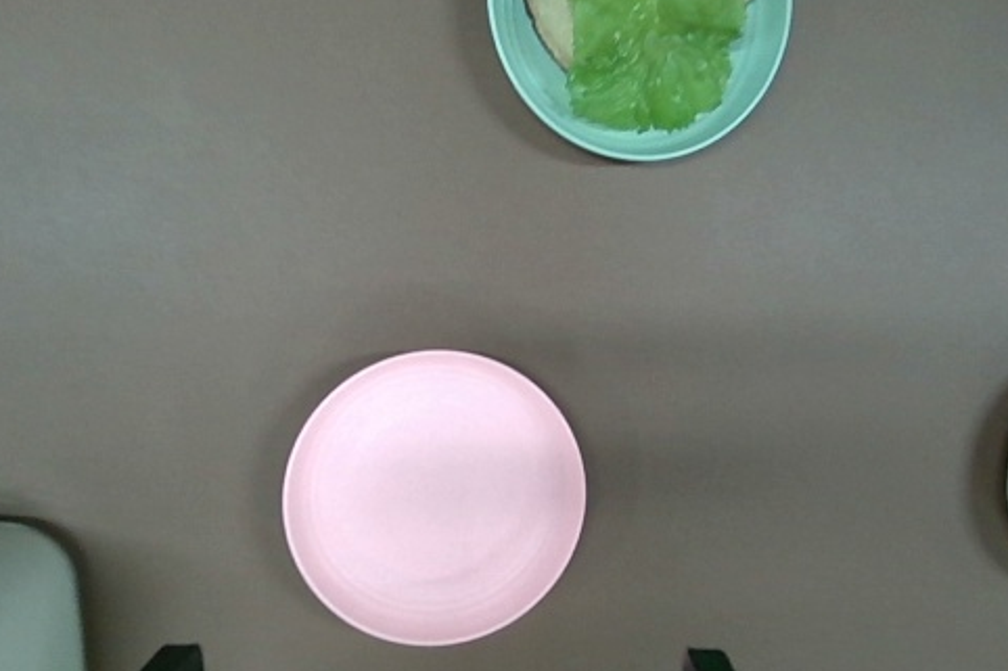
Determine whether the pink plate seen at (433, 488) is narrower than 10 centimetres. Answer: no
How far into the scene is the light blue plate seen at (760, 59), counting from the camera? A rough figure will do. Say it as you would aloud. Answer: fifty-three centimetres
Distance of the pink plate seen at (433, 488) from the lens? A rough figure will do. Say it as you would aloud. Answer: fifty-five centimetres
